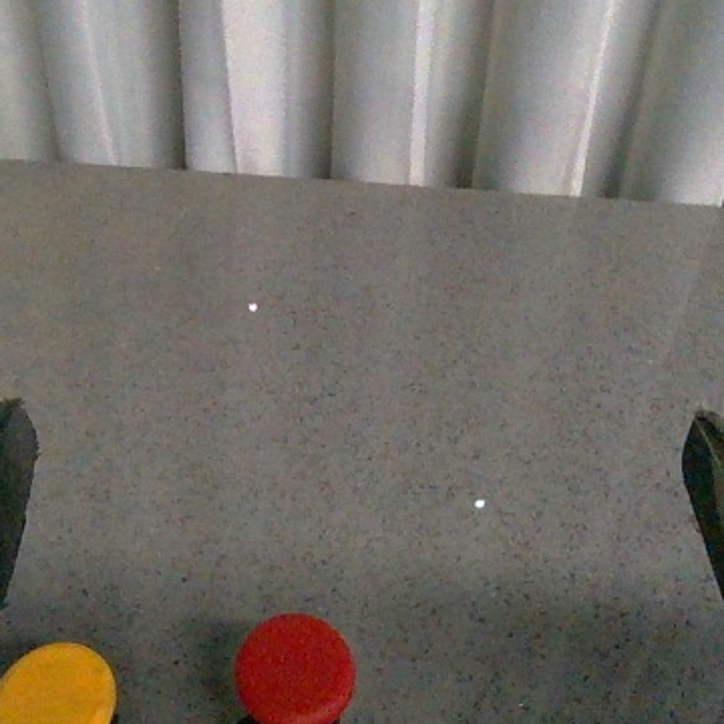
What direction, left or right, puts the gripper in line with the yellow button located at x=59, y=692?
left
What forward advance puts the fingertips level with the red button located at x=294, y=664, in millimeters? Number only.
78
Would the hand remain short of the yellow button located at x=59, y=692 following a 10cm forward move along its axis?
Nope.
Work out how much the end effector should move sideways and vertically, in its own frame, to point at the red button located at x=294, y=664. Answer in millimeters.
left by 4, down by 167
